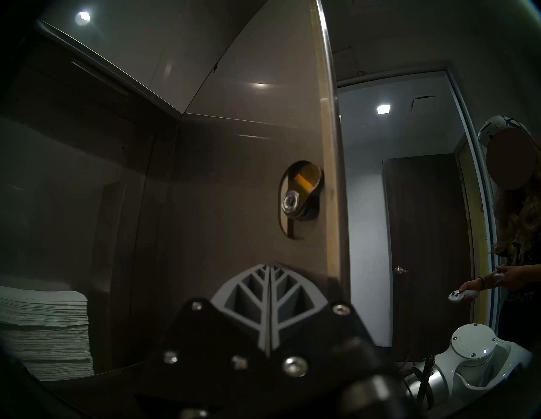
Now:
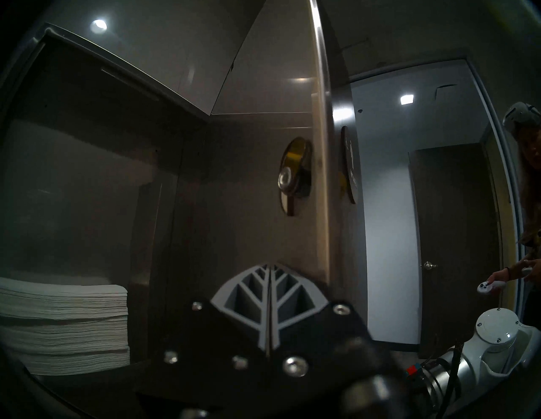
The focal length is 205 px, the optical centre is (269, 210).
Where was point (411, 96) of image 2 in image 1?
[388, 106]
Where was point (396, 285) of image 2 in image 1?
[368, 288]
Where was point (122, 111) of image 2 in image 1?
[91, 106]
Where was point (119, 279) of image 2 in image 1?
[79, 286]
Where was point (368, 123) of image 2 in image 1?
[345, 130]
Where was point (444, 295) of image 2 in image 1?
[414, 299]
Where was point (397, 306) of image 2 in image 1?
[368, 309]
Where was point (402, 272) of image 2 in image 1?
[373, 276]
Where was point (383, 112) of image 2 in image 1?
[359, 121]
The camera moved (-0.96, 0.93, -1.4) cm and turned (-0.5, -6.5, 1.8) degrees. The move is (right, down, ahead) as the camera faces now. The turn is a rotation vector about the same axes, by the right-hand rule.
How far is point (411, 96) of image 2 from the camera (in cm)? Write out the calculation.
Match in image 1: (388, 106)
Lens distortion: too large to triangulate
Depth by eye ≈ 185.1 cm
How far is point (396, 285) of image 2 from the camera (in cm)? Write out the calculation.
Match in image 1: (368, 288)
Lens distortion: too large to triangulate
Depth by eye ≈ 239.3 cm
